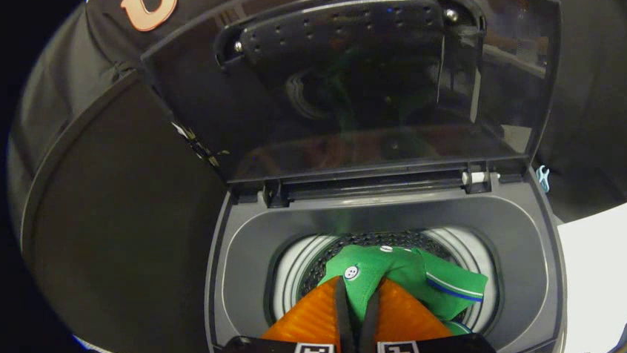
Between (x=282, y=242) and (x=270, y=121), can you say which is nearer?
(x=270, y=121)

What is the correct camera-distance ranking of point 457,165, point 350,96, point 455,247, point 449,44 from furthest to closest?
point 455,247 → point 457,165 → point 350,96 → point 449,44

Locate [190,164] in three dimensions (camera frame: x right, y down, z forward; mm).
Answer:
(-161, -18, 280)

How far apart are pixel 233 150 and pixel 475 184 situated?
27.2 cm

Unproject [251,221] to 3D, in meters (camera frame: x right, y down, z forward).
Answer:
(-0.079, 0.063, 0.288)

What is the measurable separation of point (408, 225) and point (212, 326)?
0.29m

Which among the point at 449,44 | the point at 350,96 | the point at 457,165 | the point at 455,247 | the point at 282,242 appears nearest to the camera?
the point at 449,44

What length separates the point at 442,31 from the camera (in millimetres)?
122

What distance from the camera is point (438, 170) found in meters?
0.23

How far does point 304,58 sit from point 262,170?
0.16m

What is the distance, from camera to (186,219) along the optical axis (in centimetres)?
25.8

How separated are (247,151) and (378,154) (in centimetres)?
14.2

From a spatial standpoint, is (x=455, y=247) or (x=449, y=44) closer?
(x=449, y=44)

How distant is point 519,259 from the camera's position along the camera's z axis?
0.17 meters

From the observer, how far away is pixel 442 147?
0.690 ft

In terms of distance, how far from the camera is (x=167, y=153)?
9.76 inches

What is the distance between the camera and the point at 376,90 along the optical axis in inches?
7.02

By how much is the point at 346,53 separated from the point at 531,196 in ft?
0.83

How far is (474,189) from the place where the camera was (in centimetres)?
21.2

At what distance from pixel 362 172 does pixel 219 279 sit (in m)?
0.22

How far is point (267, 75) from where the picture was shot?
182 mm

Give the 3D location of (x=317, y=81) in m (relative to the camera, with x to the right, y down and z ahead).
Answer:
(0.000, -0.088, 0.180)

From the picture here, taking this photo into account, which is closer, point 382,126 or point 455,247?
point 382,126
